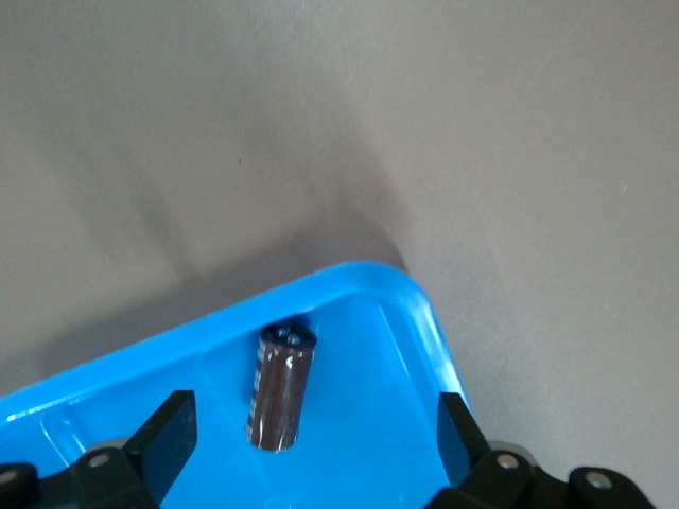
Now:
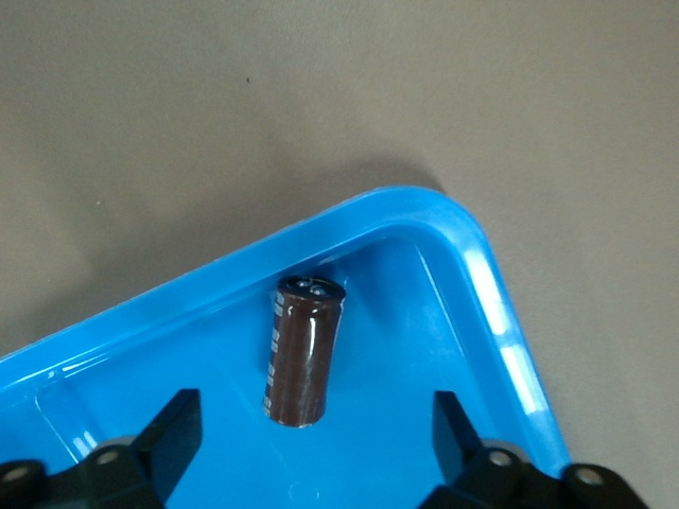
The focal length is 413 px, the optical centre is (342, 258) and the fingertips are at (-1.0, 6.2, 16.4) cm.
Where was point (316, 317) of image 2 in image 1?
[292, 362]
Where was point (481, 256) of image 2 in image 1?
[428, 319]
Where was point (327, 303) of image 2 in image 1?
[301, 351]
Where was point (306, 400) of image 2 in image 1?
[281, 429]
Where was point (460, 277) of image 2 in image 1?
[411, 336]
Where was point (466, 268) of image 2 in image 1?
[416, 329]
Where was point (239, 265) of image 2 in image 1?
[228, 320]
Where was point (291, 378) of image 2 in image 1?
[269, 412]
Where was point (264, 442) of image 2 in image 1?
[245, 462]
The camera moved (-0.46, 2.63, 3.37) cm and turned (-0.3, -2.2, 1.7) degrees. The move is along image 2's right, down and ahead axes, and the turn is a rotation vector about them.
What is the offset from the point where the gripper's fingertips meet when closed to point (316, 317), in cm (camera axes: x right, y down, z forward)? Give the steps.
Same point in image 1: (292, 362)
Lens distortion: small
Corrected for the turn = (292, 362) rotated by (0.3, 2.2, -1.7) degrees = (311, 361)
Parallax in y = 361 − 317 = 44 px
Pixels from centre = 361 − 258 = 103 px
Depth = (focal length × move down − pixels from centre × move ahead) / parallax = (413 × 2.63 − 103 × 3.37) / 44 = (1086.19 − 347.11) / 44 = 739.08 / 44 = 16.8 cm
Right of the camera = (x − centre x) × depth / focal length = (316 − 342) × 16.8 / 413 = -1.1 cm
Down from the camera = (y − centre y) × depth / focal length = (317 − 258) × 16.8 / 413 = 2.4 cm
Offset = (right, down, depth) − fingertips = (-1.1, 2.4, 16.8) − (-1.0, 6.2, 16.4) = (-0.1, -3.8, 0.4) cm
Between the fingers? no
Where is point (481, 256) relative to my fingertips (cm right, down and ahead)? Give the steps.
Same point in image 1: (428, 319)
Lens distortion: small
Corrected for the turn = (428, 319) rotated by (0.3, 2.2, -1.7) degrees = (446, 314)
Parallax in y = 314 − 256 = 58 px
Pixels from centre = 314 − 258 = 56 px
Depth = (focal length × move down − pixels from centre × move ahead) / parallax = (413 × 2.63 − 56 × 3.37) / 58 = (1086.19 − 188.72) / 58 = 897.47 / 58 = 15.5 cm
Right of the camera = (x − centre x) × depth / focal length = (481 − 342) × 15.5 / 413 = 5.2 cm
Down from the camera = (y − centre y) × depth / focal length = (256 − 258) × 15.5 / 413 = -0.1 cm
Offset = (right, down, depth) − fingertips = (5.2, -0.1, 15.5) − (-1.0, 6.2, 16.4) = (6.2, -6.3, -0.9) cm
Between the fingers? no
